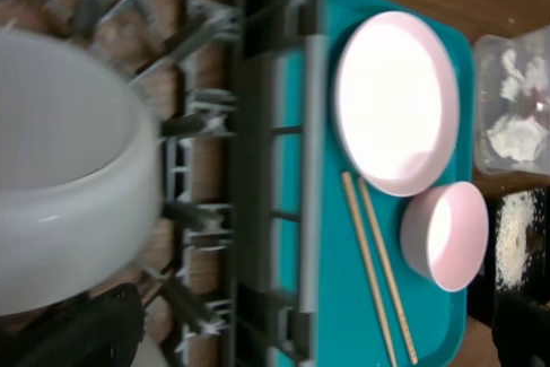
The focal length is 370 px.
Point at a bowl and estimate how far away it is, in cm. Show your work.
Pixel: (445, 221)
Endpoints: (444, 186), (444, 289)
Size in pixels = 289 − 186 = 103 px
Physical size ≈ 11.3 cm
Distance = focal length × physical size ÷ size in pixels = 370 × 11.3 ÷ 103 = 40.6 cm
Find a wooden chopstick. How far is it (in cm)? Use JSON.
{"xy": [349, 190], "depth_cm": 35.6}
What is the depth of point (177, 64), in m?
0.249
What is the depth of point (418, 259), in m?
0.381
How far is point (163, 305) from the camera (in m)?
0.259
